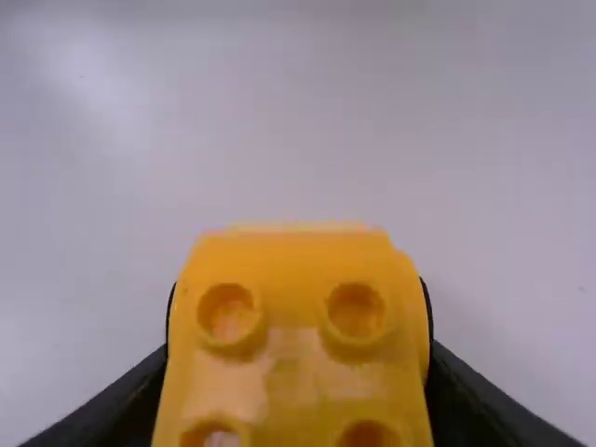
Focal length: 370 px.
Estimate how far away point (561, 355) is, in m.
0.101
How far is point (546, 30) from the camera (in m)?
0.204
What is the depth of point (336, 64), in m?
0.189
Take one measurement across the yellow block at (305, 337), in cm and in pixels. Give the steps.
Physical size ≈ 5.1 cm
Opposite edges: (169, 337), (428, 337)
Apparent size = 428 - 169 = 259 px
